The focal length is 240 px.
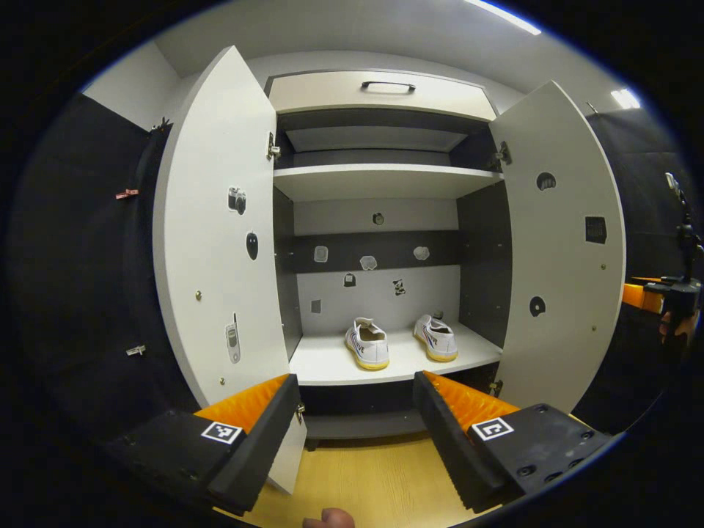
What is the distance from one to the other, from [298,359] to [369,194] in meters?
0.513

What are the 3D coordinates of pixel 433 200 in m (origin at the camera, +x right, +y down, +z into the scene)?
(0.245, -0.218, 0.657)

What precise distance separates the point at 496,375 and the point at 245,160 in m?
0.682

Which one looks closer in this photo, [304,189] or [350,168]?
[350,168]

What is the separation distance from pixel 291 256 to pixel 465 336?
0.547 metres

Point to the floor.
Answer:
(373, 477)

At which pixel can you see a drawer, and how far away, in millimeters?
[382, 92], 381 millimeters

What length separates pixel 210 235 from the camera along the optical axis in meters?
0.196

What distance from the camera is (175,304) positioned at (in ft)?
0.453

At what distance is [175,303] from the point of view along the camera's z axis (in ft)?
0.453

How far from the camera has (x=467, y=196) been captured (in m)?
0.585

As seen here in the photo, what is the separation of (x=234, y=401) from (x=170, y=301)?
0.097 m

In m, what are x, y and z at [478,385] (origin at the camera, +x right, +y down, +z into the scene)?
(0.344, 0.373, 0.489)

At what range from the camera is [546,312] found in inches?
11.70

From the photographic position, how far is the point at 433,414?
9.4cm

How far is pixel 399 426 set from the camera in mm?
432

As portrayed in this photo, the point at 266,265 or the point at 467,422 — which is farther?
the point at 266,265

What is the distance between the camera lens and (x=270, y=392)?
0.112 metres

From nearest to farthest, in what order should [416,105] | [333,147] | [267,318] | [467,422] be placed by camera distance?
1. [467,422]
2. [267,318]
3. [416,105]
4. [333,147]
